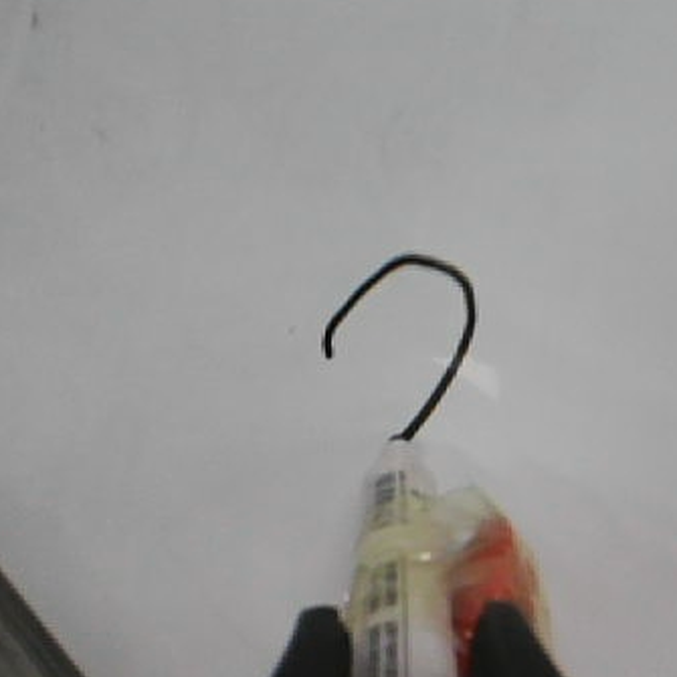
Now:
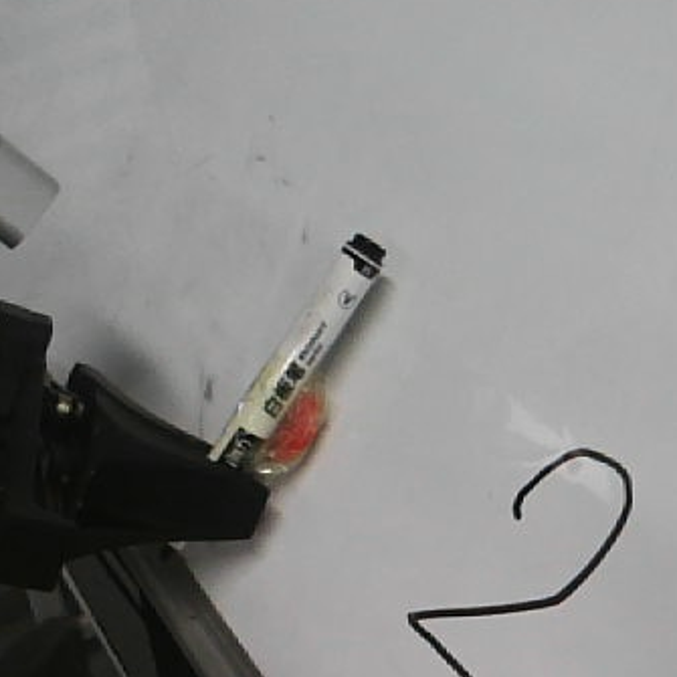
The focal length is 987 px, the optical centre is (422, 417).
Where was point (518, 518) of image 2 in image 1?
[329, 356]
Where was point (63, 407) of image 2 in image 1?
moved
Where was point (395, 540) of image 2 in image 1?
[176, 404]
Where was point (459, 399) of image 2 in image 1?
[246, 208]
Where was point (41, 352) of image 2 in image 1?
moved
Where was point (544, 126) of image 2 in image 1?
out of view
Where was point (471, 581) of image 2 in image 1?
[276, 445]
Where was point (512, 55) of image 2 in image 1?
out of view
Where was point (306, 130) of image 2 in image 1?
out of view
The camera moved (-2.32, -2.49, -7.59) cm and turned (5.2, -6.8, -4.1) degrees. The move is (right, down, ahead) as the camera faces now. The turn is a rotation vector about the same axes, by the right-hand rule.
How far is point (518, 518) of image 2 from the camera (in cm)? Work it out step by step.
Match in image 1: (329, 356)
Lens distortion: small
With the camera's turn undone = (329, 356) rotated by (-5.2, 6.8, 4.1) degrees = (448, 443)
Shift in y = 443 - 518 = -75 px
Pixels from centre = 443 - 417 = 26 px
Depth = (focal length * move down - pixels from centre * move ahead) / shift = (987 * (-2.49) - 26 * (-7.59)) / (-75) = (-2457.63 - (-197.34)) / (-75) = -2260.29 / (-75) = 30.1 cm
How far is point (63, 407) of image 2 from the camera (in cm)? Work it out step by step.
Match in image 1: it moved, so can't triangulate
Estimated depth: about 31.7 cm
